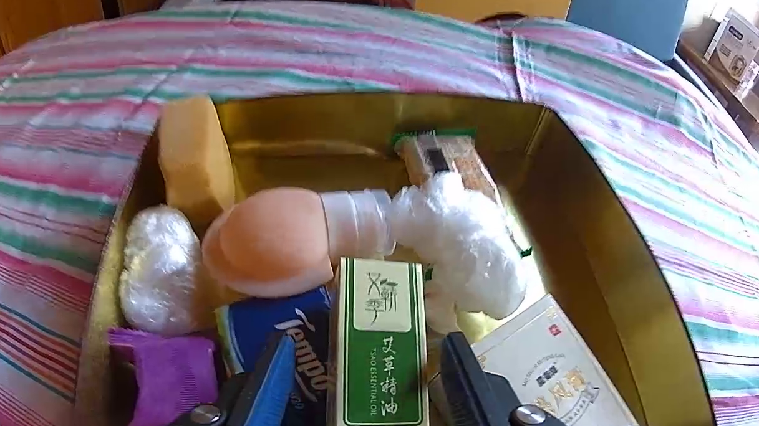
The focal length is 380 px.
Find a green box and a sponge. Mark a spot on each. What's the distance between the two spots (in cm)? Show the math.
Green box: at (376, 403), depth ~ 11.2 cm
Sponge: at (196, 165), depth ~ 17.3 cm
Offset in the image plane ~ 12.3 cm
Depth offset = 17.3 - 11.2 = 6.1 cm
Total distance = sqrt(offset in the image plane**2 + depth offset**2) = sqrt(12.3**2 + 6.1**2) = 13.7 cm
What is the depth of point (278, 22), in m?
0.395
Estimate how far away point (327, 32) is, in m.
0.385
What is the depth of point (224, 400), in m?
0.085
